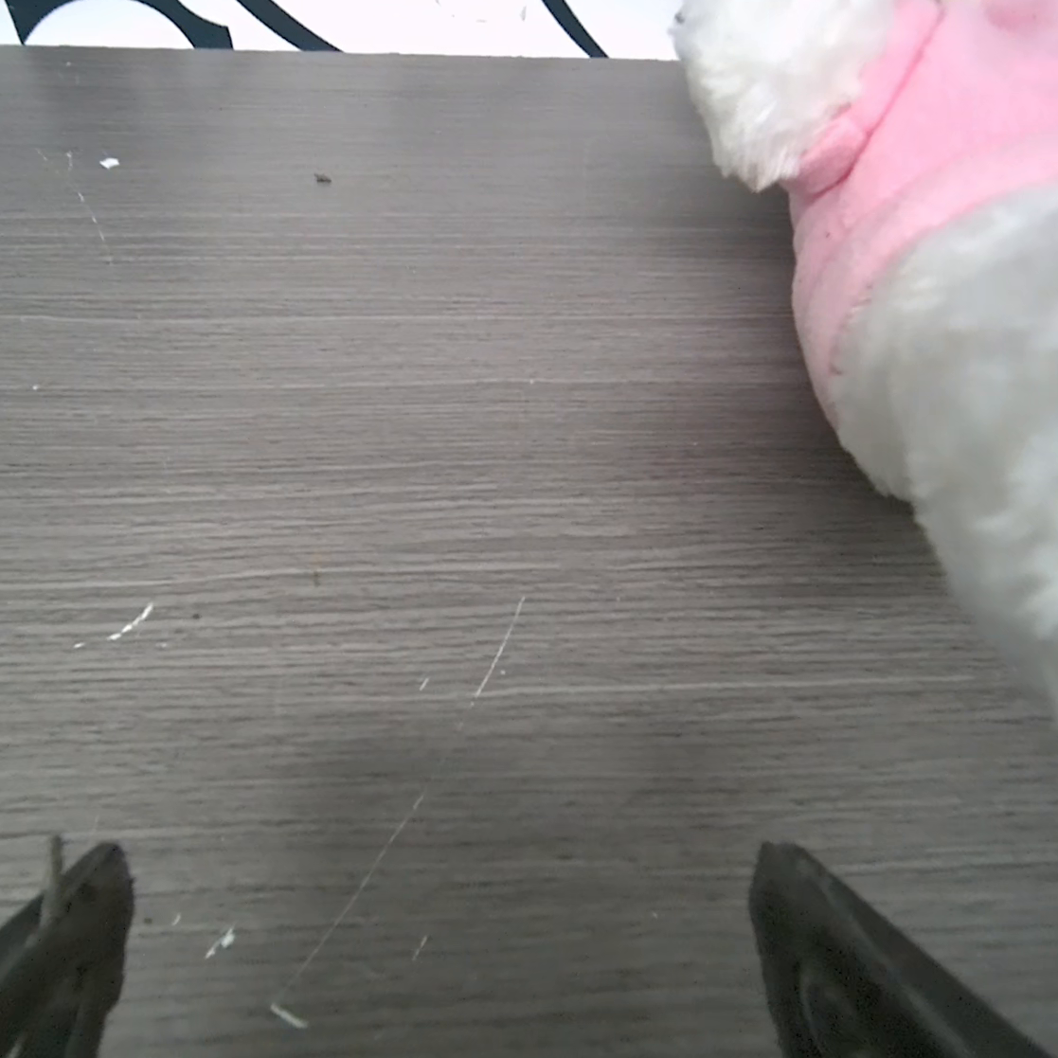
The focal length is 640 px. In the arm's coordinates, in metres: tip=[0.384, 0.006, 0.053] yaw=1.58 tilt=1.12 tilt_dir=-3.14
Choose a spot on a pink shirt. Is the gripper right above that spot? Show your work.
Pink shirt: pixel (1033, 99)
Going straight down, the gripper lands at: (472, 910)
Gap right in the picture: about 0.111 m
Gap up in the picture: about 0.120 m
Picture right, in the arm's axes = (cos(yaw), sin(yaw)) = (cos(1.58), sin(1.58)) = (-0.009, 1.000)
Picture up, in the arm's axes = (-sin(yaw), cos(yaw)) = (-1.000, -0.009)
Move = gap right * picture right + gap up * picture up = 0.111 * (-0.009, 1.000) + 0.120 * (-1.000, -0.009) = (-0.121, 0.110) m
Goal = tip + move = (0.384, 0.006) + (-0.121, 0.110) = (0.263, 0.116) m
Distance to move = sqrt((-0.121)^2 + 0.110^2) = 0.164 m
Lined up (within 0.02 m)? 0.164 >= 0.02, so no
